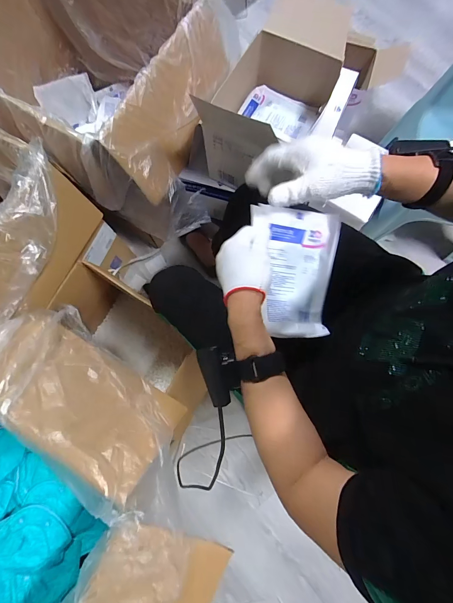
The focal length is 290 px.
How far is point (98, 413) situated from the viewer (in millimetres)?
510

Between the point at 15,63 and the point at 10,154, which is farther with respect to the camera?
the point at 15,63

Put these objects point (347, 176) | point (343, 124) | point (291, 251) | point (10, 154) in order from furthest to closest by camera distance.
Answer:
point (343, 124)
point (10, 154)
point (291, 251)
point (347, 176)

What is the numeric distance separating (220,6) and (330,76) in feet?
1.001

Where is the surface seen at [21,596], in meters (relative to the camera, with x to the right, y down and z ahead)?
(-0.395, 0.569, 0.561)

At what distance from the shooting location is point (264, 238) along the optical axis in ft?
1.367

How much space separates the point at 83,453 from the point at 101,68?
1201 millimetres

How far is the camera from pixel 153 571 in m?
0.417

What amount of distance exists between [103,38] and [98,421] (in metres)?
1.051

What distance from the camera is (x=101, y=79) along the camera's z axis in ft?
3.420

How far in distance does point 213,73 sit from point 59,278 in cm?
64.5

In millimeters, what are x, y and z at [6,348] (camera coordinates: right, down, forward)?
(-395, 84, 523)

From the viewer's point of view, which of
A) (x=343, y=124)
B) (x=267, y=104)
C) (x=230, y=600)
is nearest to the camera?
(x=267, y=104)

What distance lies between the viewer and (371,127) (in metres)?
1.319

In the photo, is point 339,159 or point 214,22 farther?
point 214,22

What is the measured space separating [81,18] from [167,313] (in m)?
0.904

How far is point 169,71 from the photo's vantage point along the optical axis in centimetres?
61.1

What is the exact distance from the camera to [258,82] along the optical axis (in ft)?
2.388

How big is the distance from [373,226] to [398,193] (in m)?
0.628

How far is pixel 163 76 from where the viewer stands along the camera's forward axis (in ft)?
1.994

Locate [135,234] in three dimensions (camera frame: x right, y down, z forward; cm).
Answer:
(-34.5, -25.5, 110.8)

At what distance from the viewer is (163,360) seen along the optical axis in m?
0.956

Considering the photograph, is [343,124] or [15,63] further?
[343,124]
